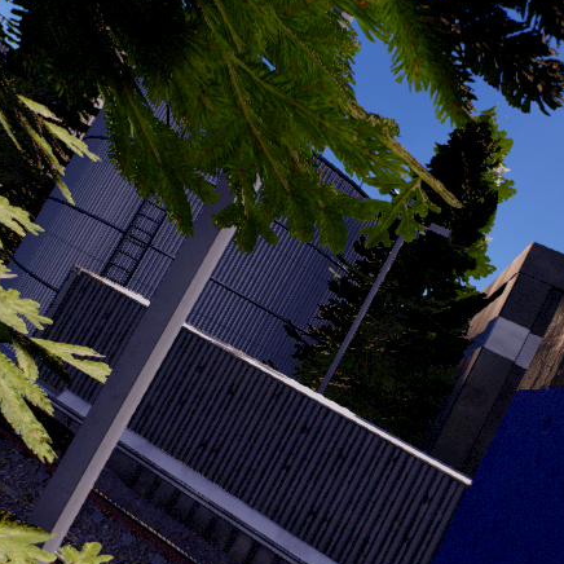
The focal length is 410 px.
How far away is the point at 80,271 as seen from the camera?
9.75m

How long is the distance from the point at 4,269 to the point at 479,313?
16.4m

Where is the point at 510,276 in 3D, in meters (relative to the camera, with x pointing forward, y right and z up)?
(12.70, 7.19, 0.14)

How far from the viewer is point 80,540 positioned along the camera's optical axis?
286 inches

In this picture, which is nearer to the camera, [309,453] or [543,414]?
[543,414]

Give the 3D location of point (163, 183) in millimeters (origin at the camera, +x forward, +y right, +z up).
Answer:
(1884, -502, 410)

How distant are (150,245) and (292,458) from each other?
10.6 meters

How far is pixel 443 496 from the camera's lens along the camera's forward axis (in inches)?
269

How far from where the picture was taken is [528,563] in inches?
32.3

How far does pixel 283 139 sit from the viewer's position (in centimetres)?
146

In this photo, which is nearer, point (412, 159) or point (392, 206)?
point (412, 159)

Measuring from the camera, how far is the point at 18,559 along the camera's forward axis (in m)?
1.97

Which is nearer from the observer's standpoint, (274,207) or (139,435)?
(274,207)

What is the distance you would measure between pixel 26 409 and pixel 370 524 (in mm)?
7015

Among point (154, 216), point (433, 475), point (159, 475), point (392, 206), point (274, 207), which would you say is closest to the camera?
point (392, 206)

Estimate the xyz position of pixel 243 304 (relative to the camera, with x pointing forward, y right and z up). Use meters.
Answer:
(15.78, -1.40, -0.94)

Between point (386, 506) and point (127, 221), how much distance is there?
13.4m

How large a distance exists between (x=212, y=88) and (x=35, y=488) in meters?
9.36

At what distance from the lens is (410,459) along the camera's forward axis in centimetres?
710

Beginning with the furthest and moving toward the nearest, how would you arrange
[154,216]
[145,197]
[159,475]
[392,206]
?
[154,216], [159,475], [145,197], [392,206]

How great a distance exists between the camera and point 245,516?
732cm

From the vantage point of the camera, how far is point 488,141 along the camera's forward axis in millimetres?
15829

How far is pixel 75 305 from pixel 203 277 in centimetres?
798
